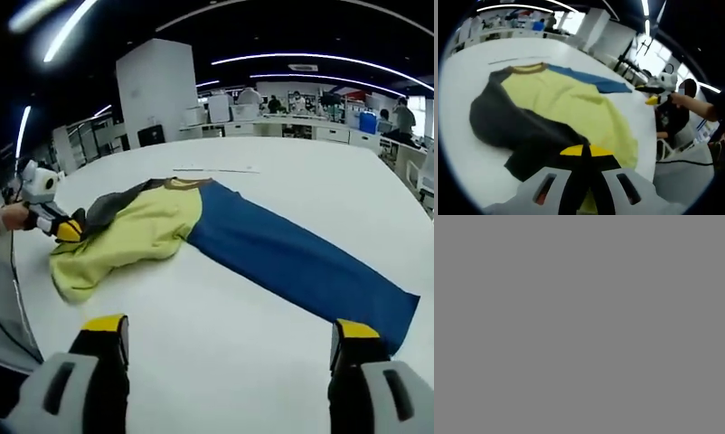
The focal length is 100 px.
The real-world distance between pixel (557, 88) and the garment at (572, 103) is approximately 53 millimeters.
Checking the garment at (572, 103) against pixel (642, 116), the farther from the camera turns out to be pixel (642, 116).
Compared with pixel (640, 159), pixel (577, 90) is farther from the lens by 81 millimeters.
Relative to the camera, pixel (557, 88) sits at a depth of 219 millimeters.
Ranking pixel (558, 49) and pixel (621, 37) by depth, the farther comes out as pixel (621, 37).
